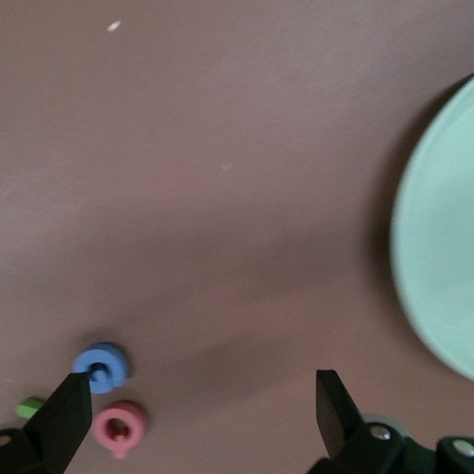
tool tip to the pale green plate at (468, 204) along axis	2.4 in
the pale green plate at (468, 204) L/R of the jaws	right
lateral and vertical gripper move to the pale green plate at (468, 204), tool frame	5.9 in right, 2.8 in up
